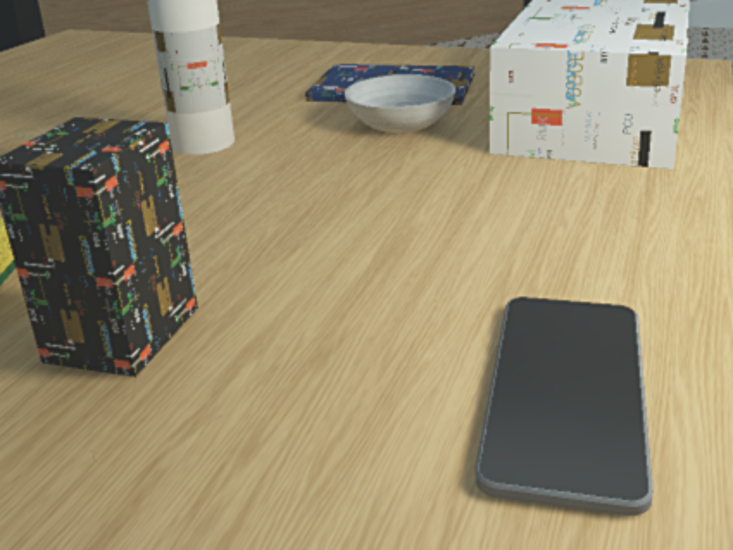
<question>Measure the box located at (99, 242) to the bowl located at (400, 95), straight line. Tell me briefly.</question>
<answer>approx 0.472 m</answer>
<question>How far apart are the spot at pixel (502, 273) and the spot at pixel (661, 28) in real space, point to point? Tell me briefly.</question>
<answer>~0.318 m</answer>
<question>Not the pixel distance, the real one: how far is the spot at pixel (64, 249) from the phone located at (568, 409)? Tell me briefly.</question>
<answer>It's about 0.268 m.</answer>
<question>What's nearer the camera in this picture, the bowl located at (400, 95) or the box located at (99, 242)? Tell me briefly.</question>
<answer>The box is in front.</answer>
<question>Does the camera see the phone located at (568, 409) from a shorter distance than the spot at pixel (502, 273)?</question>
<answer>yes</answer>
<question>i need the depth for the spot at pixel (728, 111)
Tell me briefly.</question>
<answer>Roughly 0.779 m.</answer>
